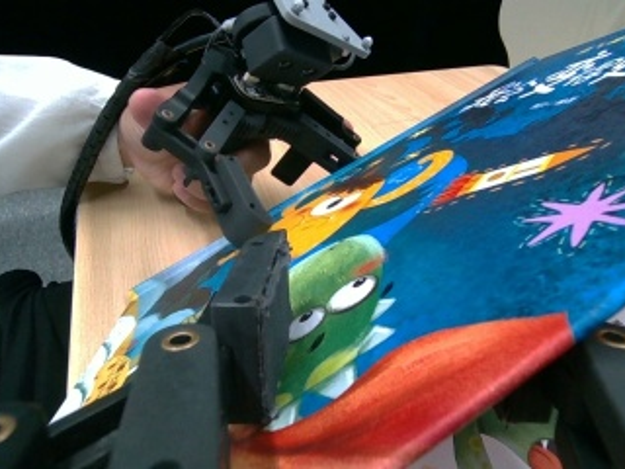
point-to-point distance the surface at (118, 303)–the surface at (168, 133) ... 0.108 m
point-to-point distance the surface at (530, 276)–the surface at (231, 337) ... 0.056 m
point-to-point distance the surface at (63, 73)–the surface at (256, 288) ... 0.312 m
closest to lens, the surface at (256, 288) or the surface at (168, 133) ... The surface at (256, 288)
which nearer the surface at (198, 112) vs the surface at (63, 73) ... The surface at (198, 112)
